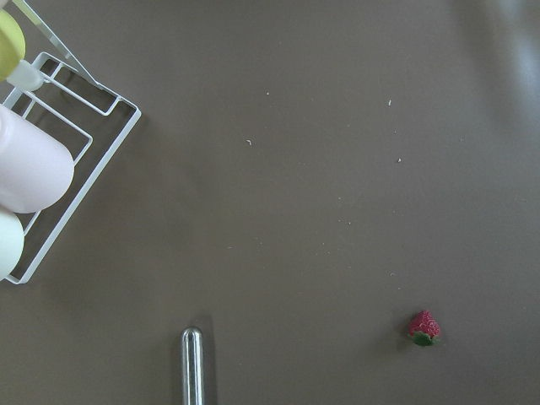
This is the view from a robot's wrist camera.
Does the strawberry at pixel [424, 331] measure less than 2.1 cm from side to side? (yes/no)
No

